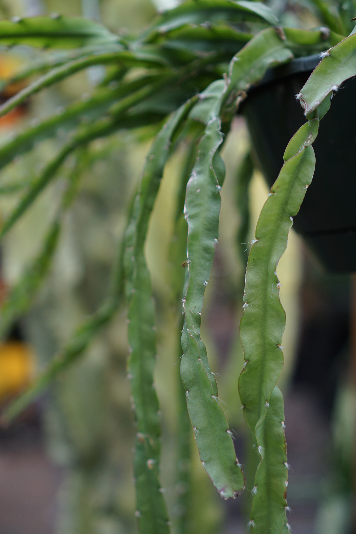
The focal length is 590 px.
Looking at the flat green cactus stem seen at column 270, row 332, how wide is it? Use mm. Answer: My estimate is 24 mm.
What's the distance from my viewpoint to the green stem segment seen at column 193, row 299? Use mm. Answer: It's roughly 387 mm from the lens.
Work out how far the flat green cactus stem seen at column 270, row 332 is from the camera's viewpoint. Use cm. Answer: Looks like 37.5 cm.
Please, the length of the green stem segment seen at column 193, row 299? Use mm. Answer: 238 mm, roughly.
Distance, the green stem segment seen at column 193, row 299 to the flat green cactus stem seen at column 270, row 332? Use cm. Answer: It comes to 5.4 cm.
